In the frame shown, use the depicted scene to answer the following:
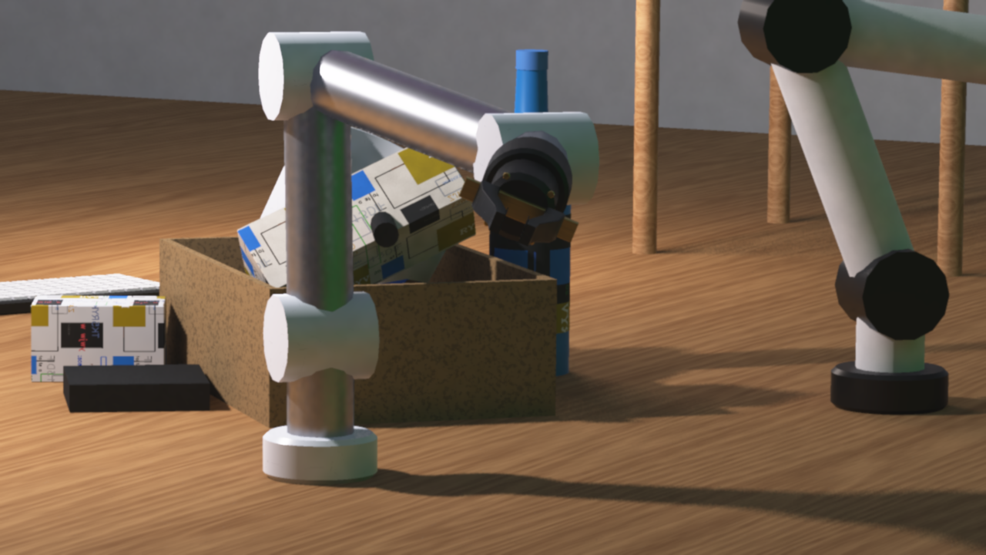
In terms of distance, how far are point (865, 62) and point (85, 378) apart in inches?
29.10

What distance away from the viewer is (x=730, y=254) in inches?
190.68

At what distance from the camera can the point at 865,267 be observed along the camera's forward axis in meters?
3.680

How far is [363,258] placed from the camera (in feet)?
11.954

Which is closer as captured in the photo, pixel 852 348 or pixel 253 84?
pixel 852 348

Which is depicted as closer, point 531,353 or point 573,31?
point 531,353

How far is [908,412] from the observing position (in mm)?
3677

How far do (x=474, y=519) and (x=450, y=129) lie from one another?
0.970 ft

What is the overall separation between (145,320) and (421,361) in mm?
327

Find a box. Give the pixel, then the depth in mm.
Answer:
(135,388), 3645 mm

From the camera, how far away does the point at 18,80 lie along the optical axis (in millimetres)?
7048

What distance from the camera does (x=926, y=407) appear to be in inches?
144.93

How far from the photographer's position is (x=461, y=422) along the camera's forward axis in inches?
142.07

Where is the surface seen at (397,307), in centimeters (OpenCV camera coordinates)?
(-8.3, 2.6, 359.3)

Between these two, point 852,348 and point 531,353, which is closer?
point 531,353

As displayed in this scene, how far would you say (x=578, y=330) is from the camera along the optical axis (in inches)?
165.17

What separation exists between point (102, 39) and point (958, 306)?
282.7 cm

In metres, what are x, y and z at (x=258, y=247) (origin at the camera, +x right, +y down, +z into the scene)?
(-0.204, -0.026, 3.631)
